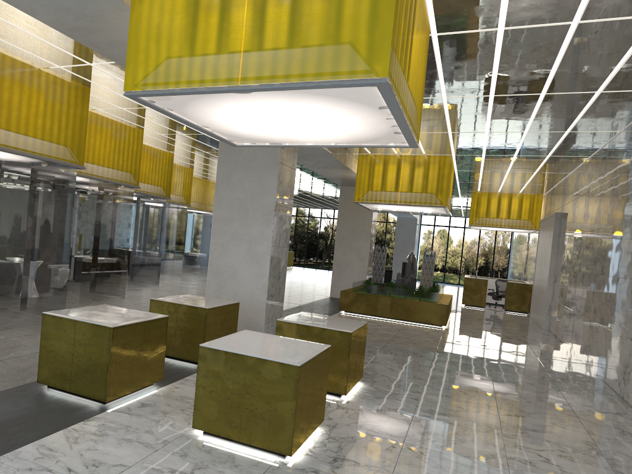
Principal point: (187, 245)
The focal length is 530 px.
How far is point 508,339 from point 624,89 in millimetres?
9618

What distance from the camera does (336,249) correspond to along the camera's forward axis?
25.3m

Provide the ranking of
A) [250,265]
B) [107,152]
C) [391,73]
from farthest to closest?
[107,152] > [250,265] > [391,73]

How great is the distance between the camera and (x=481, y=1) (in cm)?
691

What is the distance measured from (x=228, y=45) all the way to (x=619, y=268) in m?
11.2

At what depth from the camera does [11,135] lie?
36.6ft

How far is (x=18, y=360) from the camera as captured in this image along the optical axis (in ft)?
30.5

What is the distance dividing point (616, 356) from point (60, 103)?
13.4 meters

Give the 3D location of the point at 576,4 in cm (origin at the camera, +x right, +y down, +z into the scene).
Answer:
(499, -309, 674)

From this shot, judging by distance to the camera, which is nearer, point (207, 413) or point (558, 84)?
point (207, 413)

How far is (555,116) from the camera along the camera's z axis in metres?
11.9

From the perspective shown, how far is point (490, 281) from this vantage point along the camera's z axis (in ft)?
96.4

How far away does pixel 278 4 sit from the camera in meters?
5.53

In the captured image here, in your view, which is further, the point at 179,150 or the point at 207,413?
the point at 179,150

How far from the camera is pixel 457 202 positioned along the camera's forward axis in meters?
33.1

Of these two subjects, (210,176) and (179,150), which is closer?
(179,150)

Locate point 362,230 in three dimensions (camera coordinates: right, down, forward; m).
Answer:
(8.22, -0.68, 24.79)

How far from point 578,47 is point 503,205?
20816 mm

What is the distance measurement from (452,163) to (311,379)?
1538cm

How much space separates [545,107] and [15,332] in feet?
40.8

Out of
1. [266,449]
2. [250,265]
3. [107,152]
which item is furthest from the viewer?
[107,152]

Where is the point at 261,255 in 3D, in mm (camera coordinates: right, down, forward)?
(1753, 243, 12595)

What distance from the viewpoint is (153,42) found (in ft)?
20.5
